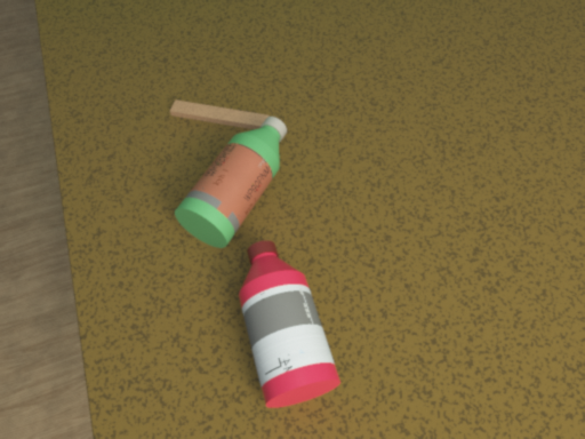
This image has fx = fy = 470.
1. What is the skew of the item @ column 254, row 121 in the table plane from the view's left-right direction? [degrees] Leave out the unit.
13
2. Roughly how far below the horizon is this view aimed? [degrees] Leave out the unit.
58
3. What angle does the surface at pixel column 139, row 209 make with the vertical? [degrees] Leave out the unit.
90
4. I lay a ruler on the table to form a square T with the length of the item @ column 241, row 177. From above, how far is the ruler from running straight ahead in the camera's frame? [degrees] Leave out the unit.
62
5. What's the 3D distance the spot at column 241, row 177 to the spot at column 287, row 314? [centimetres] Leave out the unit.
16.2
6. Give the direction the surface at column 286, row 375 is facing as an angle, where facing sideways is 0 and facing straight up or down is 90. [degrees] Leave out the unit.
70
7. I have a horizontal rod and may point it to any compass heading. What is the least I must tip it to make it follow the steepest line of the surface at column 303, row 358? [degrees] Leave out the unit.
11
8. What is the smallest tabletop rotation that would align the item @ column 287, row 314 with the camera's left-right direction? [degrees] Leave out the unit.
74
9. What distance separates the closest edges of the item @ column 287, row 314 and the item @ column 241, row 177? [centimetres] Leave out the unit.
2.6
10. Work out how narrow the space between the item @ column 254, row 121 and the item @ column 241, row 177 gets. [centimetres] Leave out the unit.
2.2
